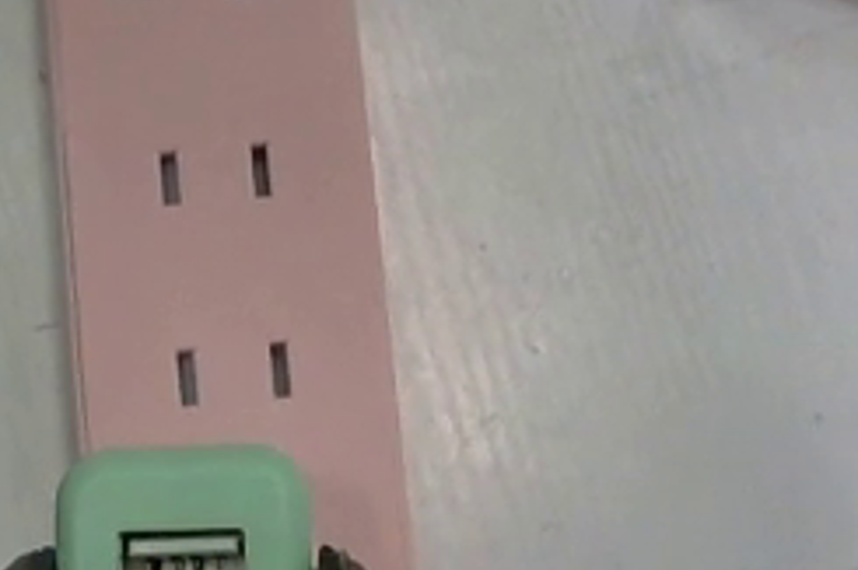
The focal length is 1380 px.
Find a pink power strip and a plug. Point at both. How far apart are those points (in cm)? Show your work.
Pink power strip: pixel (229, 298), depth ~ 18.9 cm
Plug: pixel (183, 543), depth ~ 13.5 cm
Offset across the image ~ 2.9 cm
Depth offset = 18.9 - 13.5 = 5.4 cm
Straight-line distance = sqrt(offset across the image**2 + depth offset**2) = sqrt(2.9**2 + 5.4**2) = 6.1 cm
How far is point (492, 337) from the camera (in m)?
0.216
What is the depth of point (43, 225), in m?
0.217
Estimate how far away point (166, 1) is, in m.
0.193
